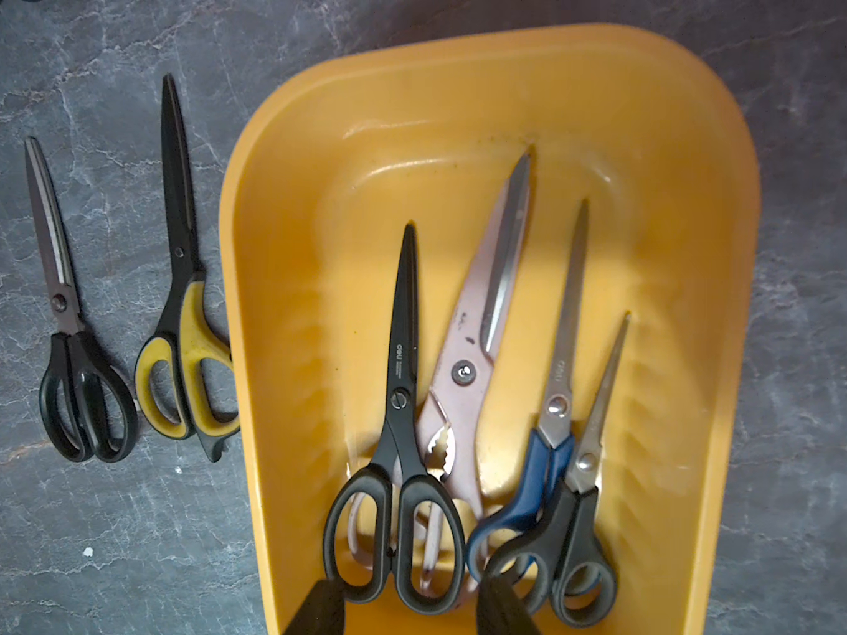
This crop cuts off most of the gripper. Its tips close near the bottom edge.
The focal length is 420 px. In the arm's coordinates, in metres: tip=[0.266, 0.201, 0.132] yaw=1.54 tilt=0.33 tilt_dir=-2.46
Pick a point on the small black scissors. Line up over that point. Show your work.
Small black scissors: at (421, 489)
Spot straight below the gripper: (458, 428)
Error right in the picture ≈ -0.016 m
Error up in the picture ≈ -0.028 m
Picture right, in the arm's axes = (cos(yaw), sin(yaw)) = (cos(1.54), sin(1.54)) = (0.031, 1.000)
Picture up, in the arm's axes = (-sin(yaw), cos(yaw)) = (-1.000, 0.031)
Move = error right × picture right + error up × picture up = -0.016 × (0.031, 1.000) + (-0.028) × (-1.000, 0.031) = (0.028, -0.017) m
Goal = tip + move = (0.266, 0.201) + (0.028, -0.017) = (0.294, 0.184) m
Distance to move = √(0.028² + (-0.017)²) = 0.033 m
Lined up already (within 0.02 m)? 0.033 ≥ 0.02, so no
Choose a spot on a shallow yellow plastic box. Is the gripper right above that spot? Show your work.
Shallow yellow plastic box: at (388, 138)
Spot straight below the gripper: (458, 428)
Error right in the picture ≈ -0.032 m
Error up in the picture ≈ 0.120 m
Picture right, in the arm's axes = (cos(yaw), sin(yaw)) = (cos(1.54), sin(1.54)) = (0.031, 1.000)
Picture up, in the arm's axes = (-sin(yaw), cos(yaw)) = (-1.000, 0.031)
Move = error right × picture right + error up × picture up = -0.032 × (0.031, 1.000) + 0.120 × (-1.000, 0.031) = (-0.121, -0.028) m
Goal = tip + move = (0.266, 0.201) + (-0.121, -0.028) = (0.145, 0.173) m
Distance to move = √((-0.121)² + (-0.028)²) = 0.124 m
Lined up (within 0.02 m)? 0.124 ≥ 0.02, so no
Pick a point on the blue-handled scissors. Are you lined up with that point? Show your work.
Blue-handled scissors: at (550, 442)
Spot straight below the gripper: (458, 428)
Error right in the picture ≈ 0.043 m
Error up in the picture ≈ -0.005 m
Picture right, in the arm's axes = (cos(yaw), sin(yaw)) = (cos(1.54), sin(1.54)) = (0.031, 1.000)
Picture up, in the arm's axes = (-sin(yaw), cos(yaw)) = (-1.000, 0.031)
Move = error right × picture right + error up × picture up = 0.043 × (0.031, 1.000) + (-0.005) × (-1.000, 0.031) = (0.006, 0.043) m
Goal = tip + move = (0.266, 0.201) + (0.006, 0.043) = (0.272, 0.244) m
Distance to move = √(0.006² + 0.043²) = 0.043 m
Lined up (within 0.02 m)? 0.043 ≥ 0.02, so no
